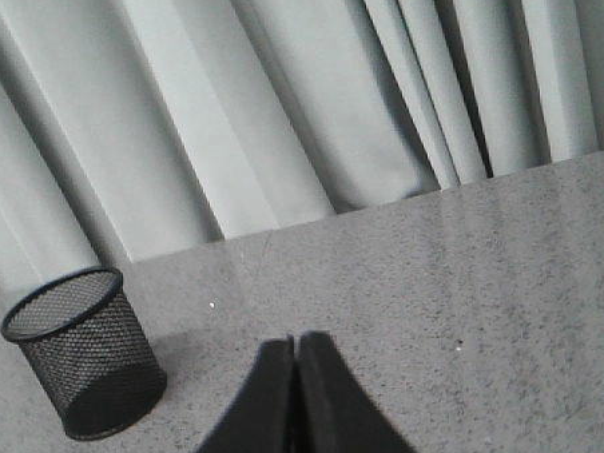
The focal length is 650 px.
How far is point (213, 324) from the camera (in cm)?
57.0
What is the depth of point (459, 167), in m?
0.669
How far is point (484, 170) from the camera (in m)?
0.675
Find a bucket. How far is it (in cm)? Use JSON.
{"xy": [83, 353], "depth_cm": 44.7}
